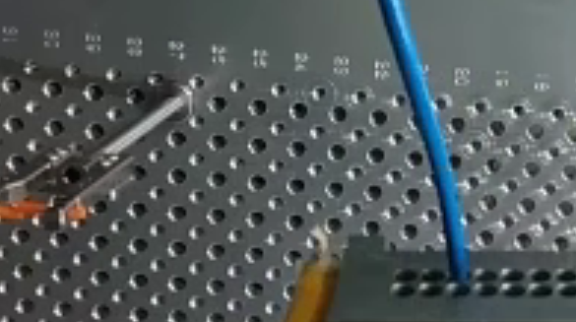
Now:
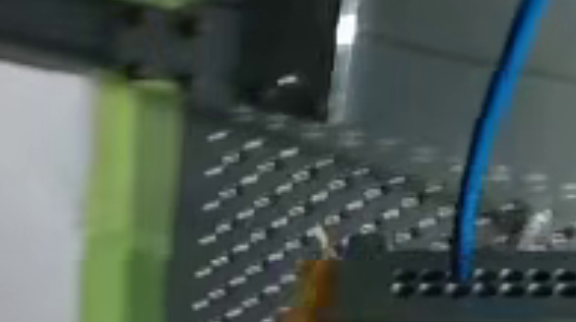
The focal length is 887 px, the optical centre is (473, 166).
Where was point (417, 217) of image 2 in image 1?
[61, 107]
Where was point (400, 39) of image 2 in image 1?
out of view
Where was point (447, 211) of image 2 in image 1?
[91, 96]
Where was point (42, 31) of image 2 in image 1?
out of view
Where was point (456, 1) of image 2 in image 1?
out of view
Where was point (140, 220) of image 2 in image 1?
out of view
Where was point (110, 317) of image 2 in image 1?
out of view
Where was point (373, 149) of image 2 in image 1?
out of view
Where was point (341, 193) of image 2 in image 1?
out of view
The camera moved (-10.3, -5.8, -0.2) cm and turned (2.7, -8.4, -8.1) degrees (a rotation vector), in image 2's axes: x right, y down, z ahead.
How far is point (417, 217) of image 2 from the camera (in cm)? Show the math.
Match in image 1: (61, 107)
Lens distortion: small
With the camera's turn undone = (61, 107) rotated by (-2.7, 8.4, 8.1) degrees = (219, 106)
Parallax in x = 219 - 417 = -198 px
Pixels from centre = 219 - 473 = -254 px
Depth = (focal length * move right - pixels from centre * move ahead) / parallax = (887 * (-10.3) - (-254) * (-0.2)) / (-198) = (-9136.1 - 50.8) / (-198) = -9186.9 / (-198) = 46.4 cm
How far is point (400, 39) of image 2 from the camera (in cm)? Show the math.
Match in image 1: out of view, so can't triangulate
Estimated depth: about 44.7 cm
